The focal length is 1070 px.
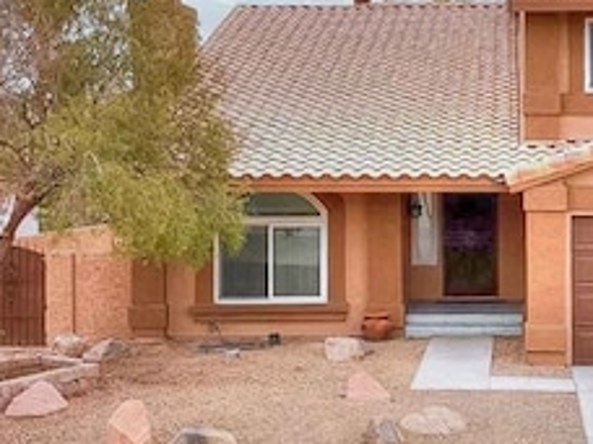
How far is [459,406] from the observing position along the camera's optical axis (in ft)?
42.4

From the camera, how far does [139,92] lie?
13791mm

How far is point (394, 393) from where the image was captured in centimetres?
1375

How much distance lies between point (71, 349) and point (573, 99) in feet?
31.3

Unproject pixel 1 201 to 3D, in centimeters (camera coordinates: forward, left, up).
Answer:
(1337, 354, 26)

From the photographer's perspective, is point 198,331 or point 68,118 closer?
point 68,118

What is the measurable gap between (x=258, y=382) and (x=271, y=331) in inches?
150

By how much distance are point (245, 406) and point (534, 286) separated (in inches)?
196

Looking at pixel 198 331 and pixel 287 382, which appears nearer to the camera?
pixel 287 382

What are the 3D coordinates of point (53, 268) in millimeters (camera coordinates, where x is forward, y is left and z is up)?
(19189, 4198, -811)

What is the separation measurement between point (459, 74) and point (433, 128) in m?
2.99

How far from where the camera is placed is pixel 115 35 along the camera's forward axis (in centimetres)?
1383

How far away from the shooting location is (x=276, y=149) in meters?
18.1

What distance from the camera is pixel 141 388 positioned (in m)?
14.4

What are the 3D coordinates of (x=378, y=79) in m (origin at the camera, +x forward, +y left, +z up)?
(21.46, -1.67, 2.89)

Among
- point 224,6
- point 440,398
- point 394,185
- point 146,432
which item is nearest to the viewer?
point 146,432

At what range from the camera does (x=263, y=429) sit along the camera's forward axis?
11.9 meters

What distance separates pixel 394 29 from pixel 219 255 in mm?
8069

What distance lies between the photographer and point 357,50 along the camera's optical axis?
75.4ft

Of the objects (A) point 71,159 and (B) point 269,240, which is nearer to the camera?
(A) point 71,159

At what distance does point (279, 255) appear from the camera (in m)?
18.5

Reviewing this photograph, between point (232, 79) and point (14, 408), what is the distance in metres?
10.2

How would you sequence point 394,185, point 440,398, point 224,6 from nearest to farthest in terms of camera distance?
point 440,398 < point 394,185 < point 224,6
